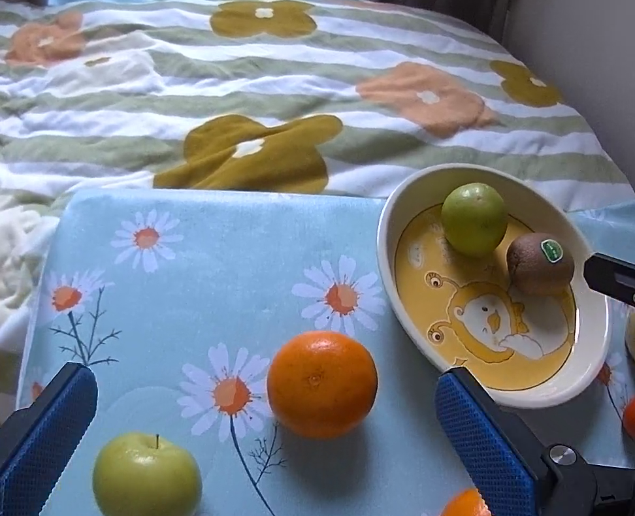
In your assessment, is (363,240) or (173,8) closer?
(363,240)

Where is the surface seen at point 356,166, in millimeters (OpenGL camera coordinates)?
(60, 138, -599)

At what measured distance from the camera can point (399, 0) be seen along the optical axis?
3.924ft

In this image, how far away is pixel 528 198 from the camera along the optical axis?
311 millimetres

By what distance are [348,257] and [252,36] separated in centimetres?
74.6

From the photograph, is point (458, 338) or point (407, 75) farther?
point (407, 75)

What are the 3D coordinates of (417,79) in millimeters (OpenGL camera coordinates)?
(222, 378, -786)

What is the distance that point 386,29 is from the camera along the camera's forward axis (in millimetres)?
912

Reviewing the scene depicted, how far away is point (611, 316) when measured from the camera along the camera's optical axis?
0.244 m

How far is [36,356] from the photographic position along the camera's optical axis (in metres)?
0.193

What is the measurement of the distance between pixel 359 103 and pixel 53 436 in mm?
727

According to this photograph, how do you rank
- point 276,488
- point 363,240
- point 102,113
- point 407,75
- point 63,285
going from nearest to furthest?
point 276,488
point 63,285
point 363,240
point 102,113
point 407,75

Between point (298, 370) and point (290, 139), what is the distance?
0.461m

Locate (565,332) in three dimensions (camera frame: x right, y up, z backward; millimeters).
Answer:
(193, -56, -264)

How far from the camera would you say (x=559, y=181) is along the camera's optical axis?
2.142ft

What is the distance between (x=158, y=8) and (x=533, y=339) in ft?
3.518

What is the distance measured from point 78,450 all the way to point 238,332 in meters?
0.123

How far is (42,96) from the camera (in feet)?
2.111

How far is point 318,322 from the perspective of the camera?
253 millimetres

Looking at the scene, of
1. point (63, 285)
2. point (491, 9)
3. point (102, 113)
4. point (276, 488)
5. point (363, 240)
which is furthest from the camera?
point (491, 9)

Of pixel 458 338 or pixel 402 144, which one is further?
pixel 402 144

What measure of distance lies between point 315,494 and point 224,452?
0.055 m

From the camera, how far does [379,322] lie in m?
0.259
